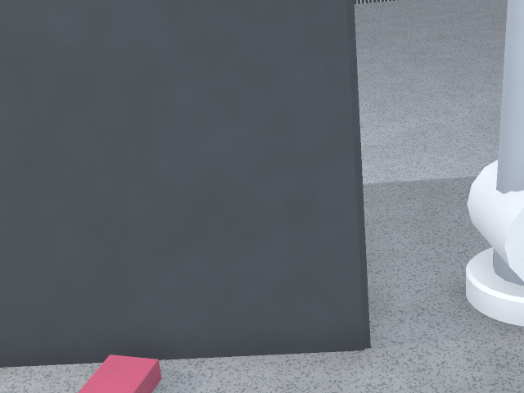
Input: Estimate the true distance between the point at (99, 38) and the point at (121, 146).
A: 21.1 centimeters
B: 10.0 centimeters
Output: B
Input: Roughly how far is the point at (101, 386) from the point at (458, 356) in the actual scene?
A: 34.5 centimeters
B: 10.0 centimeters
C: 18.6 centimeters
D: 5.4 centimeters
Output: A
Input: I'm checking: the point at (35, 295) further than 200 centimeters from the camera?
A: Yes
B: No
Output: B
Input: what depth is the point at (458, 356) at
A: 74.6 centimeters
B: 113.4 centimeters
Output: A
Input: Give me the depth of the point at (199, 197).
A: 18.3 centimeters
B: 143.0 centimeters
C: 36.3 centimeters
D: 72.0 centimeters
Output: D
Input: Looking at this photo, what's the depth of the point at (101, 386)?
A: 71.4 centimeters
B: 102.0 centimeters
C: 145.7 centimeters
Output: A
Input: what depth is the point at (99, 38) at
A: 306.3 centimeters
B: 184.6 centimeters
C: 67.0 centimeters
D: 111.2 centimeters
Output: C
Input: What's the camera depth reading for the point at (121, 146)?
A: 165.7 centimeters
B: 70.6 centimeters
C: 46.1 centimeters
D: 108.2 centimeters
Output: B
